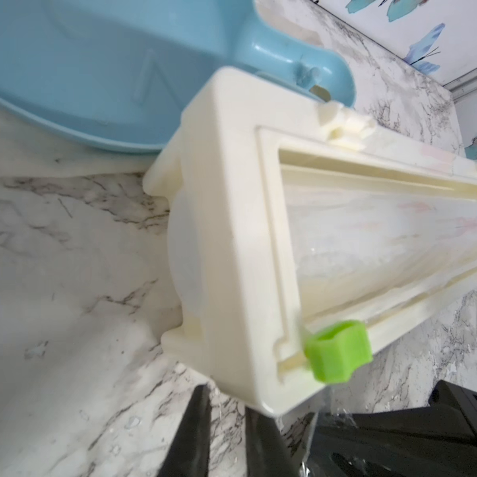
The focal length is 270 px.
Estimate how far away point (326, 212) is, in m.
0.106
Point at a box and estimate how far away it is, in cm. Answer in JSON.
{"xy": [233, 230], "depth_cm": 7.0}
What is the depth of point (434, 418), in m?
0.147
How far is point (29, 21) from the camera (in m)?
0.117
